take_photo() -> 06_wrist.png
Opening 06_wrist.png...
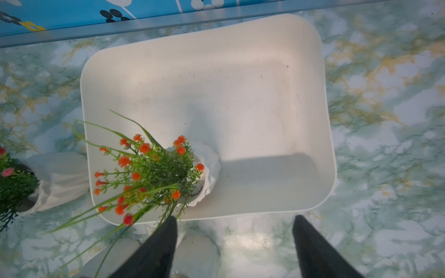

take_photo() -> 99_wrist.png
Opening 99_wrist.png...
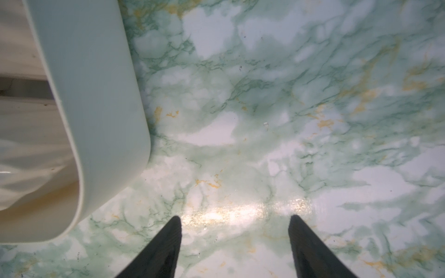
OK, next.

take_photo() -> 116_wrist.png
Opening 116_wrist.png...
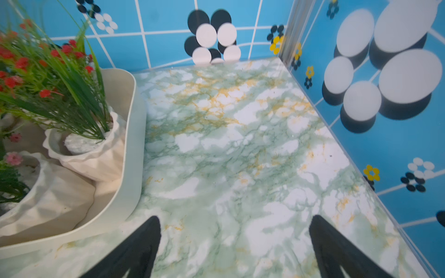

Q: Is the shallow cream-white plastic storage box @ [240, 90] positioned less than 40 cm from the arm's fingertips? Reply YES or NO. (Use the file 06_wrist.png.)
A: YES.
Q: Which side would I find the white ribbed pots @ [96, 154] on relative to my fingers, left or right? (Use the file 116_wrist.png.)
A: Left.
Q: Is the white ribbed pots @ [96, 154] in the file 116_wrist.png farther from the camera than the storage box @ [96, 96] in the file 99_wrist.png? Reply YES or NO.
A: YES.
